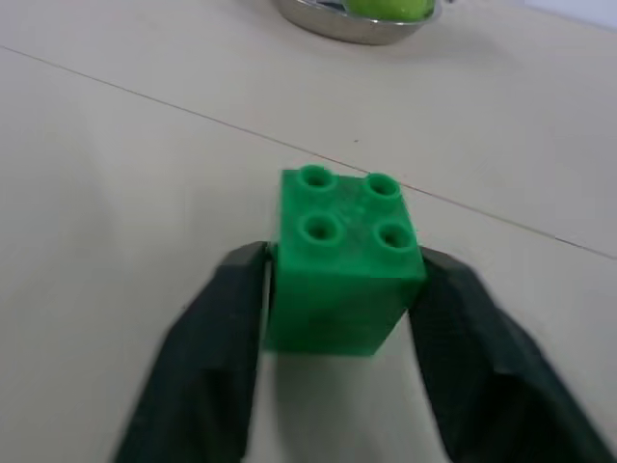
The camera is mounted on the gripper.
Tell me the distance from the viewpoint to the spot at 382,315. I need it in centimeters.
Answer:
9.2 centimeters
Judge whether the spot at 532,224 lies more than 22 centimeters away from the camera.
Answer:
no
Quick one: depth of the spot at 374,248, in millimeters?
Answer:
85 millimeters
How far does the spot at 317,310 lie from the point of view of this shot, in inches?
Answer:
3.5 inches
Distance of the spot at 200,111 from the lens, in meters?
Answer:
0.180 meters
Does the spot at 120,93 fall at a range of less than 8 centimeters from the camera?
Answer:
no
